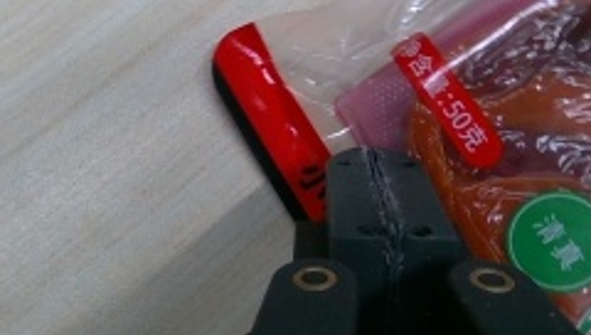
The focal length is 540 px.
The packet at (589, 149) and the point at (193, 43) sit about 8.4 cm from each other.
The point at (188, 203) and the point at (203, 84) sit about 2.7 cm from each other.
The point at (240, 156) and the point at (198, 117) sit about 1.3 cm from each other.
